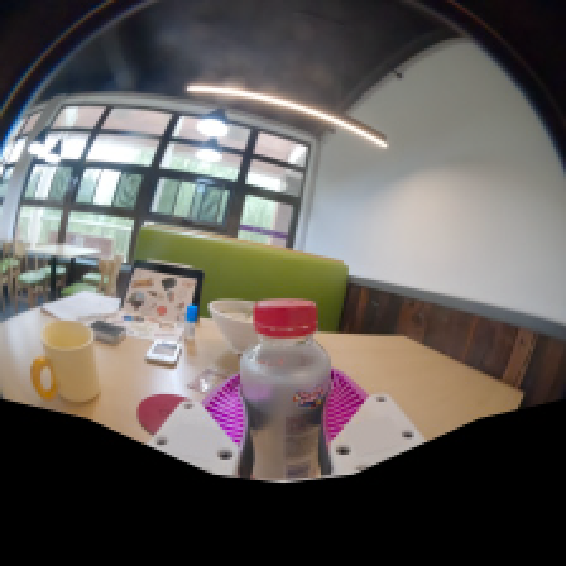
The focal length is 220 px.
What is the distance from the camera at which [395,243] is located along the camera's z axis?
4.487 feet

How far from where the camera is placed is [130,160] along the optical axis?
2.20 metres

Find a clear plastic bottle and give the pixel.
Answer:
[284,400]

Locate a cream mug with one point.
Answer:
(66, 360)

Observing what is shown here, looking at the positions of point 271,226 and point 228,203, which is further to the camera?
point 271,226

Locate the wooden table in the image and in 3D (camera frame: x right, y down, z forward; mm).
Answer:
(418, 372), at (357, 243, 472)

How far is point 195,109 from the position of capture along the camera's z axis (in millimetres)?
2284

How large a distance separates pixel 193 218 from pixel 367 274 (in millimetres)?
2341

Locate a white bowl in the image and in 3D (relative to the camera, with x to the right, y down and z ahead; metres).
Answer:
(228, 324), at (-0.104, 0.080, 0.397)

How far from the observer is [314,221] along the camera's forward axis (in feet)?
9.18

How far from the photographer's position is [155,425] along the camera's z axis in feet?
0.58

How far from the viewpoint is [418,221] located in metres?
1.17

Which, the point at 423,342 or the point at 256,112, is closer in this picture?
the point at 423,342

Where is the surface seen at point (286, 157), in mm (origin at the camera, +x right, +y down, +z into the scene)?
(37, -1924, 3051)

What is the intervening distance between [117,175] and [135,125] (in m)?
0.89

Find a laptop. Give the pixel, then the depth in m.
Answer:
[157,291], 0.569 m

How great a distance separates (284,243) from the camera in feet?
10.70

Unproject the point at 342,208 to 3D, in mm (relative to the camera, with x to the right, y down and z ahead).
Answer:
(599, -758, 2144)

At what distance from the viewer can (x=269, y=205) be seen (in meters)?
3.10

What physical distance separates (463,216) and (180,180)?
3.16 meters

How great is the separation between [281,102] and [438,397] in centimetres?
133.3

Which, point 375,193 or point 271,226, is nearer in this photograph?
point 375,193
